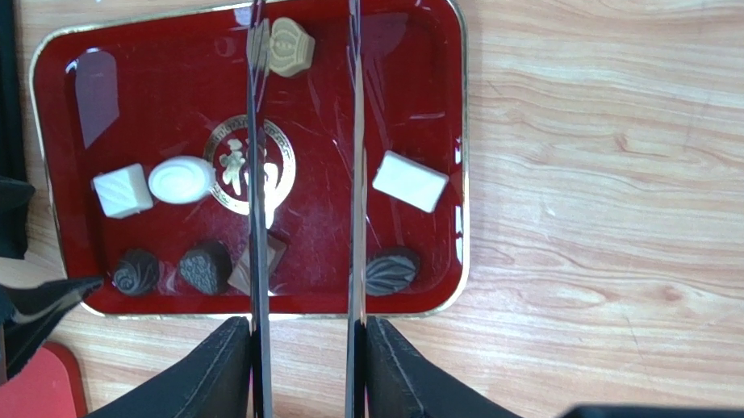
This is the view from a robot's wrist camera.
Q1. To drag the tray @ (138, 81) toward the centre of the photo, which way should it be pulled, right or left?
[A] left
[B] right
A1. [B]

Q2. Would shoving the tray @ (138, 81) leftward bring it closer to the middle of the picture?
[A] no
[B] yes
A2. [A]

